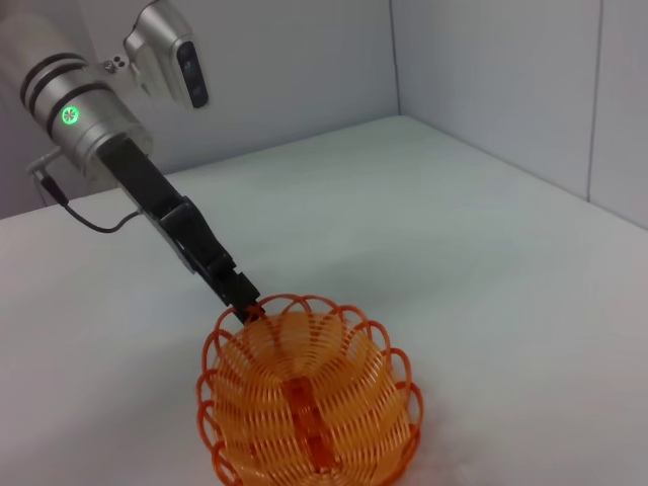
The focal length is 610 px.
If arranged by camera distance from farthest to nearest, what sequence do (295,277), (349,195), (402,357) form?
(349,195) → (295,277) → (402,357)

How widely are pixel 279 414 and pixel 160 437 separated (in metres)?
0.08

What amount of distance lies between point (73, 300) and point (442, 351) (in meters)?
0.35

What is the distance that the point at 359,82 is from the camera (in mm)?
884

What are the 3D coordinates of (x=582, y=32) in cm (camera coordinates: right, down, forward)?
(22.1, -18.6, 54.3)

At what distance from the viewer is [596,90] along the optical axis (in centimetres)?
54.7

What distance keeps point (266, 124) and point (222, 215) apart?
0.709 ft

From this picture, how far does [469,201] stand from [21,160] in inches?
32.00

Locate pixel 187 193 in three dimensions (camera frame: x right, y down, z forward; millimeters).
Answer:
(-179, -63, 767)

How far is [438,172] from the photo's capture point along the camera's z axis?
713mm

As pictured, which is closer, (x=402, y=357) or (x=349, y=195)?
(x=402, y=357)

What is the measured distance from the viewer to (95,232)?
2.305 feet

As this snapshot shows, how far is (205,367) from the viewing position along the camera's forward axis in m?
0.44

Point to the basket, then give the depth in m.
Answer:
[309,400], 0.402 m

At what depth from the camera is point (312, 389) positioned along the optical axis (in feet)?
1.34

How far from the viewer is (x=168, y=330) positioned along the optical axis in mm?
512

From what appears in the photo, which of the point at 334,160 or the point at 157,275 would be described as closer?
the point at 157,275

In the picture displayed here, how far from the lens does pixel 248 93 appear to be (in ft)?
2.74
